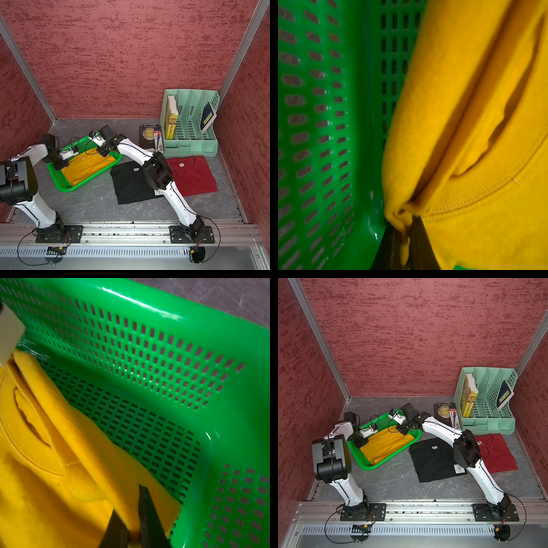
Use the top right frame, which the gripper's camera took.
* **the mustard yellow t-shirt @ (541, 222) relative offset (hand frame):** right by 97 mm / down by 13 mm / forward by 7 mm
